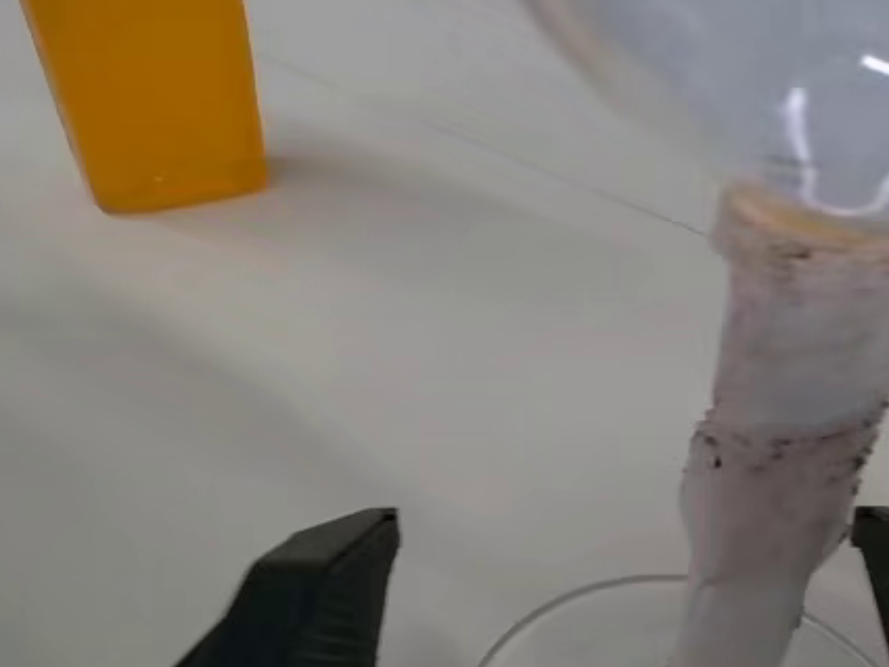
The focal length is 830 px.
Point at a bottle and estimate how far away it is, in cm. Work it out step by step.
Location: (139, 32)
Endpoints: (51, 88), (249, 55)
Apparent span = √((249 − 51)² + (88 − 55)²) = 201 px
Physical span ≈ 5.5 cm
Depth = focal length × physical span ÷ apparent span = 830 × 5.5 ÷ 201 = 22.7 cm
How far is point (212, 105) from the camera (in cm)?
24.8
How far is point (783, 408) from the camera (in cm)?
7.6
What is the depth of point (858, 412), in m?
0.08
